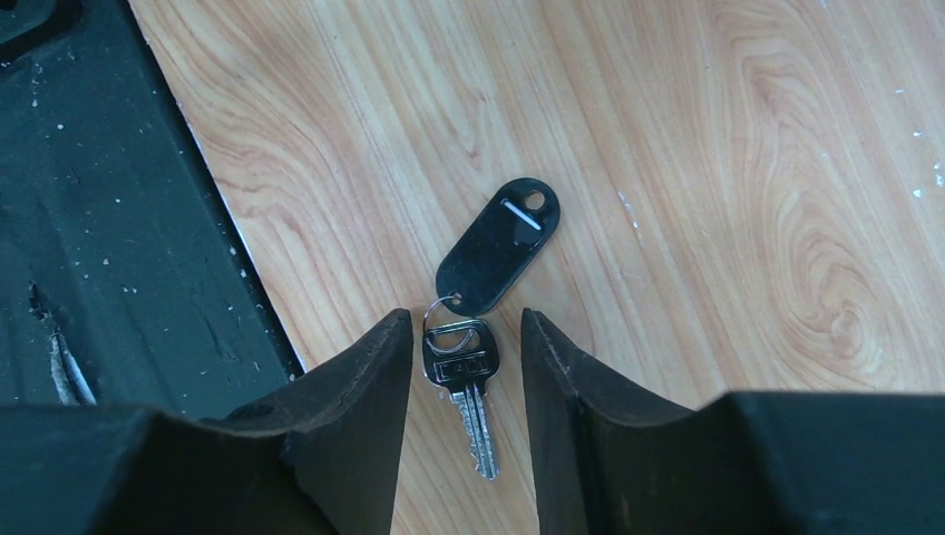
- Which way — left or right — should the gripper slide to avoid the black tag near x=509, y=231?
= left
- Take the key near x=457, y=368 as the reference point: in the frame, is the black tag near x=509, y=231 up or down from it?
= up
